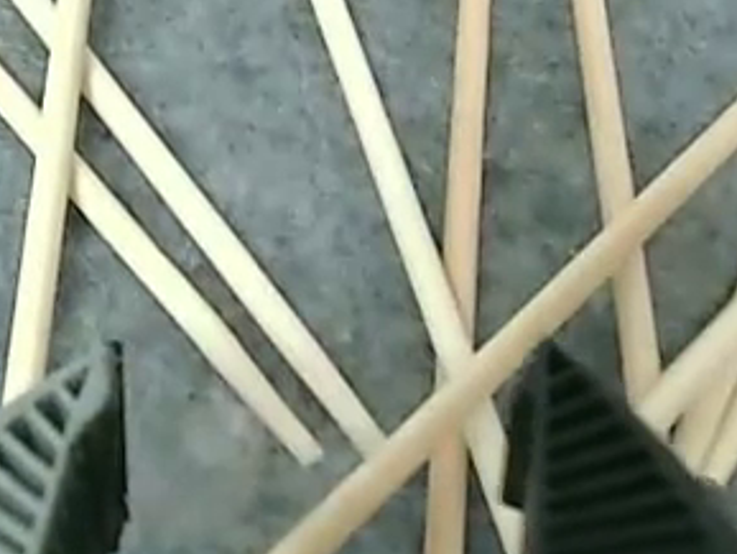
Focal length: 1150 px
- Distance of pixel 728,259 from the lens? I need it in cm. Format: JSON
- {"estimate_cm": 20.6}
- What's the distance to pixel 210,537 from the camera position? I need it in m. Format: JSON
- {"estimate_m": 0.173}
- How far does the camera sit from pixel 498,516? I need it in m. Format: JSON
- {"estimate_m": 0.181}
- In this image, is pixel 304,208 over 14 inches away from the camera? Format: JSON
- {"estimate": false}
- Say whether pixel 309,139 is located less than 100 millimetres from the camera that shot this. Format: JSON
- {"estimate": false}
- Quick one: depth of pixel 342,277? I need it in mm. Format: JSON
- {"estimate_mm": 191}
